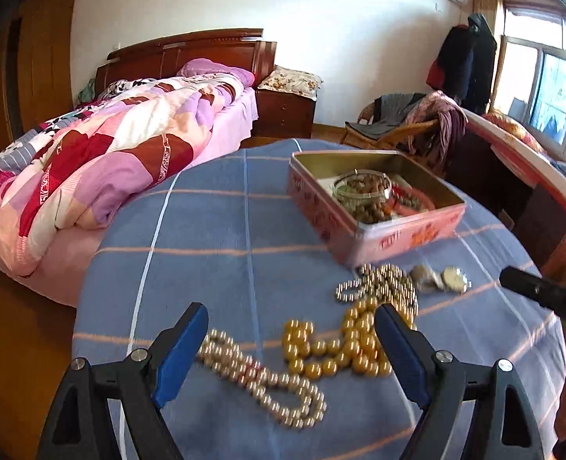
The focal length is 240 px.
Operator: Can you tell how far the spot at (147, 286) is from the camera? (Unit: inches) Just the number.
Robot: 6.6
Operator: what is distance between the spot at (307, 186) and the spot at (147, 286)
(Unit: inches) Just the number.
Robot: 7.1
Operator: Is the spot at (142, 276) further away from the camera than the spot at (101, 124)?
Robot: No
